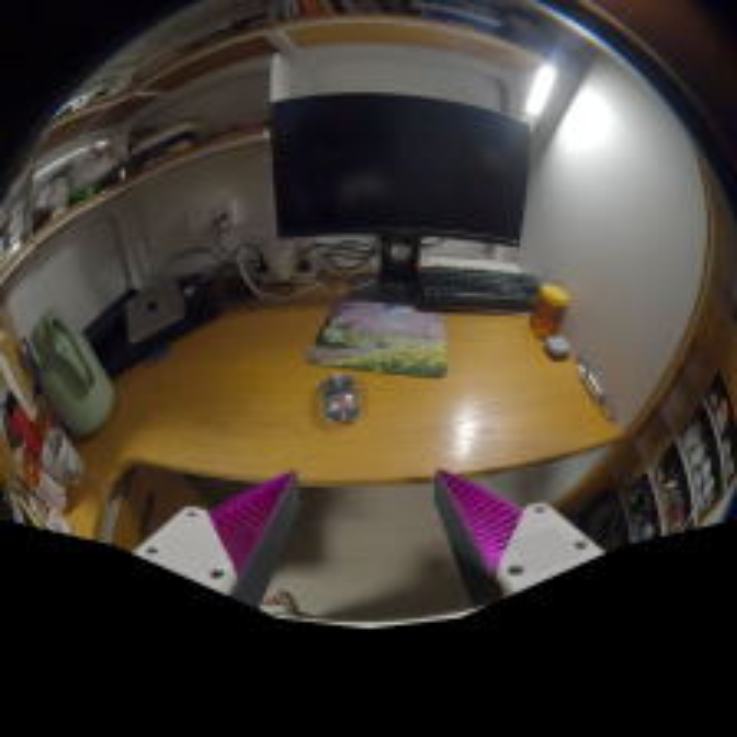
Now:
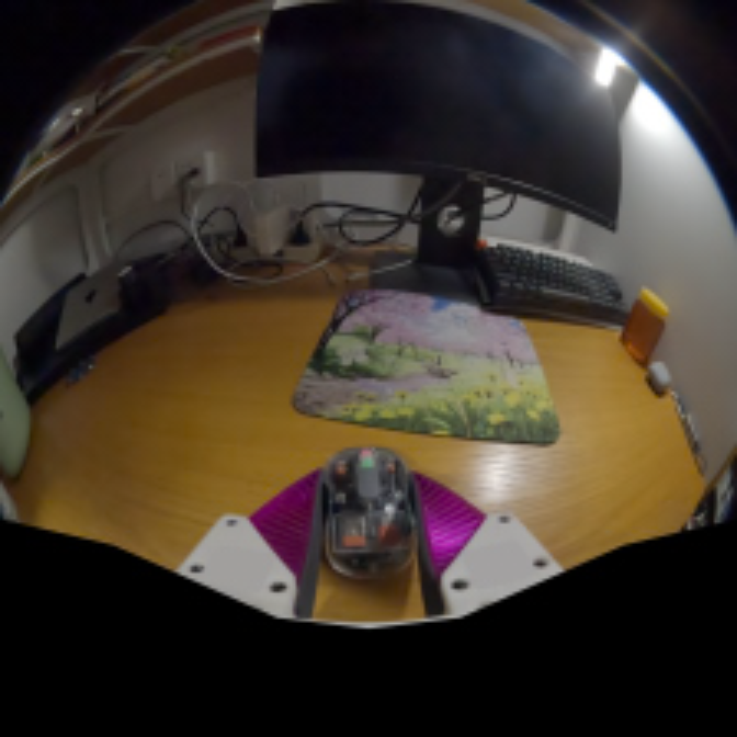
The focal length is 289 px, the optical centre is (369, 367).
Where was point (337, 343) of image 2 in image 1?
[328, 332]
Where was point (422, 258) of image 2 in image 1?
[383, 277]
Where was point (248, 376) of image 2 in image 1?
[282, 350]
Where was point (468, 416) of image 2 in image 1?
[392, 363]
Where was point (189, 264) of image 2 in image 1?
[227, 284]
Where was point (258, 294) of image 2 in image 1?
[281, 305]
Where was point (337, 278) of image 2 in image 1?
[328, 293]
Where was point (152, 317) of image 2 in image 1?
[211, 320]
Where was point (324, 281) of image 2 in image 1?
[320, 296]
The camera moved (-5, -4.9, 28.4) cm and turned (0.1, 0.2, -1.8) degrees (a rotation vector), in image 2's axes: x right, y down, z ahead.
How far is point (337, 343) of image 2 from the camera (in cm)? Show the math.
Match in image 1: (328, 332)
Lens distortion: small
Corrected for the turn = (328, 332) rotated by (-0.1, -0.2, 1.8) degrees = (328, 331)
Shift in y = 331 - 343 = -12 px
Pixels from centre = 331 - 367 = -36 px
Depth = (focal length * move down - pixels from centre * move ahead) / shift = (289 * (-4.9) - (-36) * 28.4) / (-12) = (-1416.1 - (-1022.4)) / (-12) = -393.7 / (-12) = 32.8 cm
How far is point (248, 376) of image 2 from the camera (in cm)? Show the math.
Match in image 1: (282, 350)
Lens distortion: too large to triangulate
Estimated depth ≈ 28.5 cm
